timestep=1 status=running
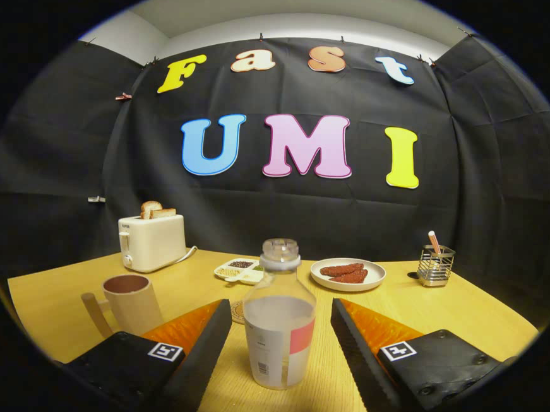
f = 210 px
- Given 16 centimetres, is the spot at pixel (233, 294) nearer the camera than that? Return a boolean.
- false
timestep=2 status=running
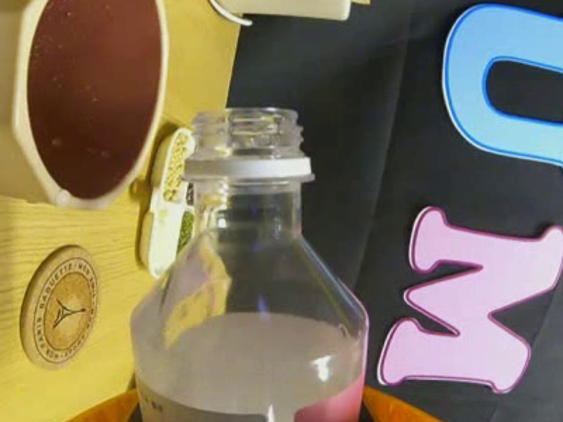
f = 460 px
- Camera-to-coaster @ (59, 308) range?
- approx. 24.1 centimetres
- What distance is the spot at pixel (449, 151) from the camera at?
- approx. 70.1 centimetres
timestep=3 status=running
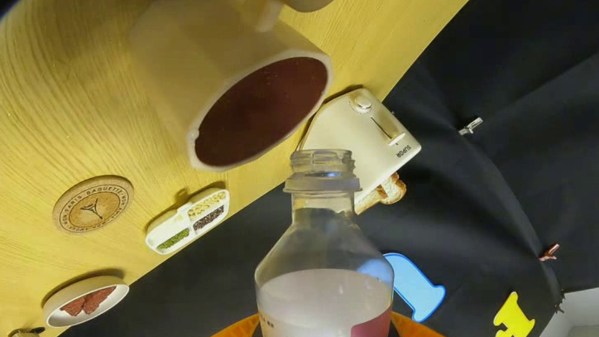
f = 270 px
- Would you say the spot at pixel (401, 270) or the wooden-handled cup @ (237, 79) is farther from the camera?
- the spot at pixel (401, 270)
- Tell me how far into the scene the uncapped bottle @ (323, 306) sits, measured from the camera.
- approx. 8.4 centimetres
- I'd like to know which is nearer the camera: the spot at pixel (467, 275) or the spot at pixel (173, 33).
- the spot at pixel (173, 33)
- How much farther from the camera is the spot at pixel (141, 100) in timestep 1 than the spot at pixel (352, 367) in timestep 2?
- 85.6 centimetres
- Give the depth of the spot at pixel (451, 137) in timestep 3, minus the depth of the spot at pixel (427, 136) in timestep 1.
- 34.8 centimetres
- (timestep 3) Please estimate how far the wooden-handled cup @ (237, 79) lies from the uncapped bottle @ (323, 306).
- approx. 9.4 centimetres
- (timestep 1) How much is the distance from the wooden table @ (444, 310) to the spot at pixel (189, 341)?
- approx. 42.5 centimetres
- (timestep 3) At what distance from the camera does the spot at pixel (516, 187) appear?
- approx. 96.0 centimetres
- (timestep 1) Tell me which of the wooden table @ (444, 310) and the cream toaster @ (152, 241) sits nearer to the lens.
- the wooden table
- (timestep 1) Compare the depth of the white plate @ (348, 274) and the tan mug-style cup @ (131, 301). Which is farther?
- the white plate
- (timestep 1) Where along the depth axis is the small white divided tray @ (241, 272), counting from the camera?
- approx. 46.3 centimetres
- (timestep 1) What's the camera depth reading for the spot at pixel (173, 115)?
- approx. 89.4 centimetres
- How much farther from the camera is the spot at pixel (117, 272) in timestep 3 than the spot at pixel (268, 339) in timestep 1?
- 18.7 centimetres
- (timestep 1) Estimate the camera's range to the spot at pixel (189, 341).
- approx. 8.0 centimetres
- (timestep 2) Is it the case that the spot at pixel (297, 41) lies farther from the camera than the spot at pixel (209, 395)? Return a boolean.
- true
